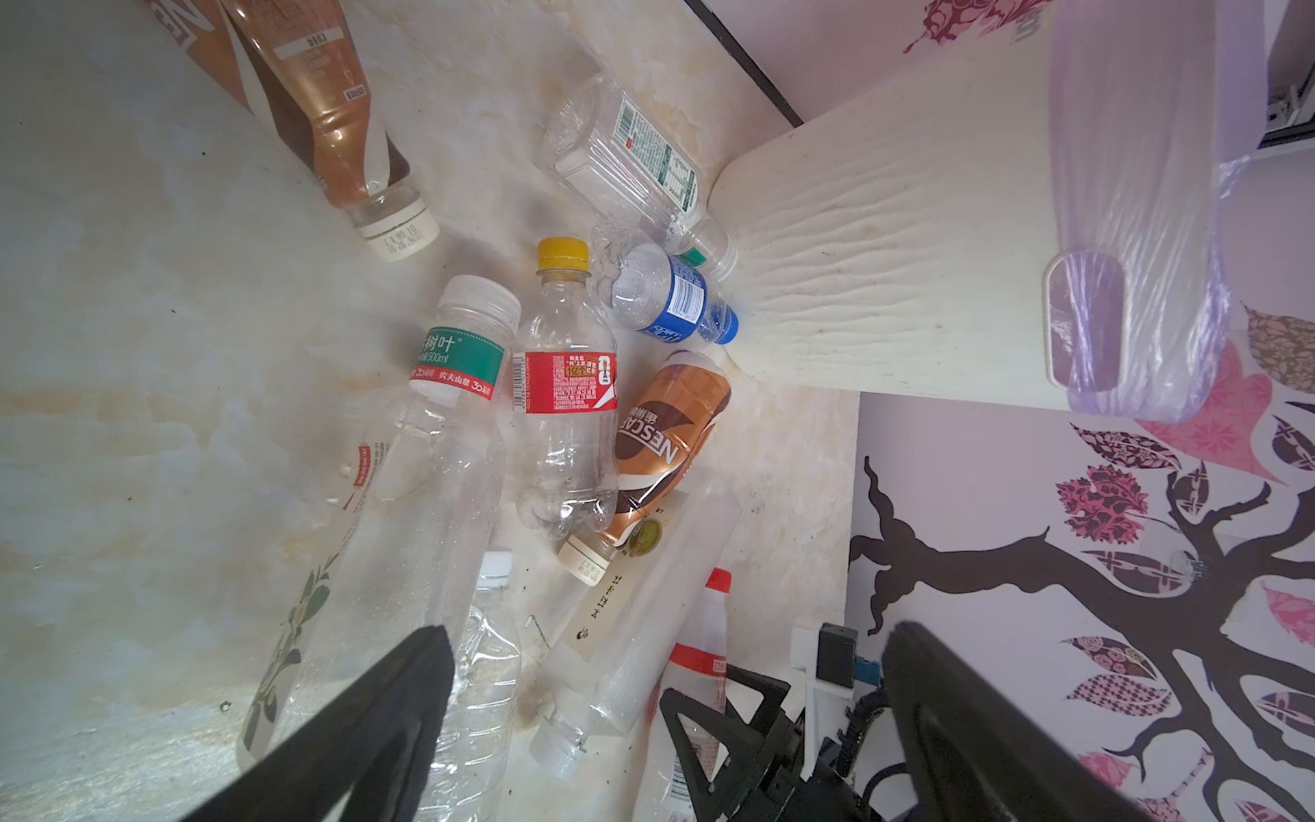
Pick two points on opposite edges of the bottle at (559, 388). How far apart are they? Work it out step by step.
Real span ≈ 5.6 cm
Opposite edges: (514, 389), (615, 388)
Span in the image = √((615 - 514)² + (389 - 388)²) = 101 px
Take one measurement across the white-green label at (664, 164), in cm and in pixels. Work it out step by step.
Real span ≈ 7.3 cm
Opposite edges: (619, 115), (697, 200)
Span in the image = √((697 - 619)² + (200 - 115)²) = 115 px
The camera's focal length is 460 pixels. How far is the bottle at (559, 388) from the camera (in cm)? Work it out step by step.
Depth = focal length × real span / span in the image = 460 × 5.6 / 101 = 25.5 cm
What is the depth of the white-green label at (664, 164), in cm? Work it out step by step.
Depth = focal length × real span / span in the image = 460 × 7.3 / 115 = 29.2 cm
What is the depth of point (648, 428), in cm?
31.3
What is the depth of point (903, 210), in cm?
28.9
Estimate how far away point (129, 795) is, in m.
0.176
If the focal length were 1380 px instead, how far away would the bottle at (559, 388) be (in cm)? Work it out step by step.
Depth = focal length × real span / span in the image = 1380 × 5.6 / 101 = 76.5 cm
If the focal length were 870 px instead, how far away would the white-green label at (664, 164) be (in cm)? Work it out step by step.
Depth = focal length × real span / span in the image = 870 × 7.3 / 115 = 55.2 cm
